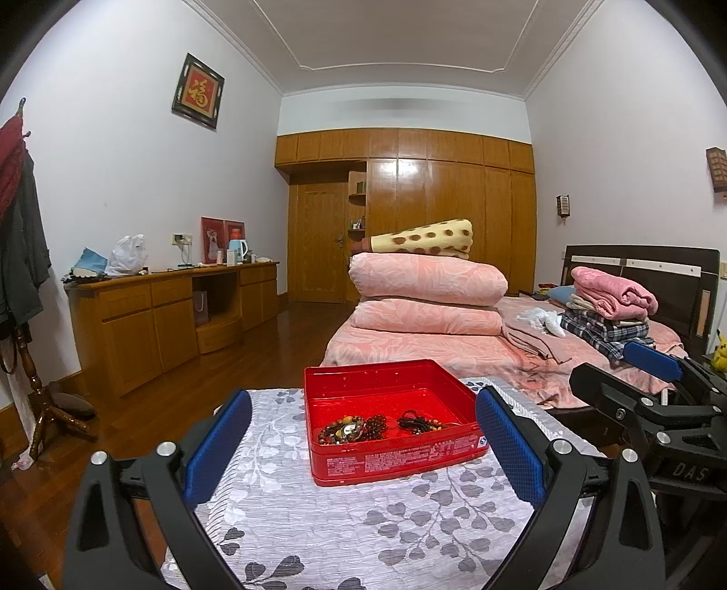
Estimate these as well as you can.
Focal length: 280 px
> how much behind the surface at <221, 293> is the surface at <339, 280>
1.83 m
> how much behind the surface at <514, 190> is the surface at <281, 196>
0.70 m
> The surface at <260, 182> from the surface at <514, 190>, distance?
3.32 m
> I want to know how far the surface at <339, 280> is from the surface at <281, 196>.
1.55 m
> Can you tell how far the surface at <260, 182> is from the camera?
3.15 m
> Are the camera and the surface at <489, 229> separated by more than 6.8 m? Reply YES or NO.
NO
